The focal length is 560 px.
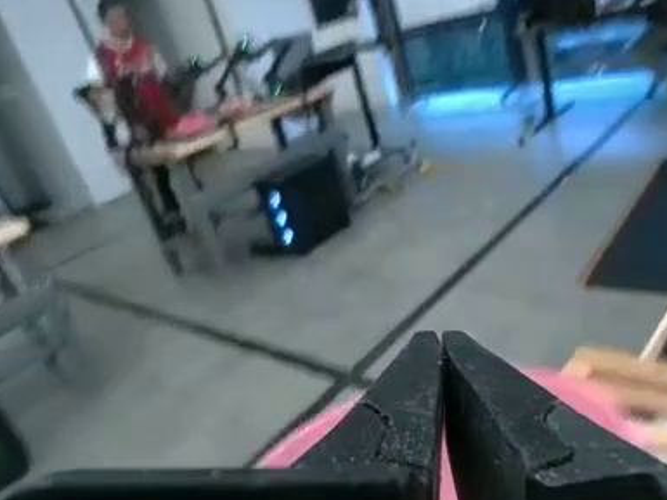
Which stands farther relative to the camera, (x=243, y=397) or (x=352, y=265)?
(x=352, y=265)

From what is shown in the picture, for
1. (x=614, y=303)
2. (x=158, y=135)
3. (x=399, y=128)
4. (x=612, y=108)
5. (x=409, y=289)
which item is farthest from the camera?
(x=399, y=128)

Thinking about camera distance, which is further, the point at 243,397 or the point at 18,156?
the point at 18,156

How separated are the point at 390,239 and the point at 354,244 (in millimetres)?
220

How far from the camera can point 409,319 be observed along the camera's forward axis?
2.43m

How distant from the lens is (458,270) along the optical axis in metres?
2.69

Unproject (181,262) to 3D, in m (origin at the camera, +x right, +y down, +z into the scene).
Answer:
(-0.948, 0.079, 3.632)

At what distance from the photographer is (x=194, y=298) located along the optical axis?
3.29m

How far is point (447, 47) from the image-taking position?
4.80 meters

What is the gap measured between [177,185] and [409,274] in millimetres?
1392

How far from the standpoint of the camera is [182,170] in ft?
10.43

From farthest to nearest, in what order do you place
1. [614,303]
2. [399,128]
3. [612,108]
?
[399,128]
[612,108]
[614,303]

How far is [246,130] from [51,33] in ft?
9.79

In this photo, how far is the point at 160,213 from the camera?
345.1 centimetres

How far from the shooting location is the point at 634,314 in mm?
2000

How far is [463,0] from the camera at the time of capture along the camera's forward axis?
439.9cm

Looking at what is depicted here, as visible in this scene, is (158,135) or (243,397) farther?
(158,135)

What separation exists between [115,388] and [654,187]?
287.6cm

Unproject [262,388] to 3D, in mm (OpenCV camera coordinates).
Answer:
(-281, 559, 2284)

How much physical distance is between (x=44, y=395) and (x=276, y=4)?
3.25 meters

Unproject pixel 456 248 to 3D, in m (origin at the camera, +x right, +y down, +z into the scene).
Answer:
(0.649, -0.008, 2.903)

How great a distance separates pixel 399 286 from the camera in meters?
2.71

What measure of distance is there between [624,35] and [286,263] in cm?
299.5
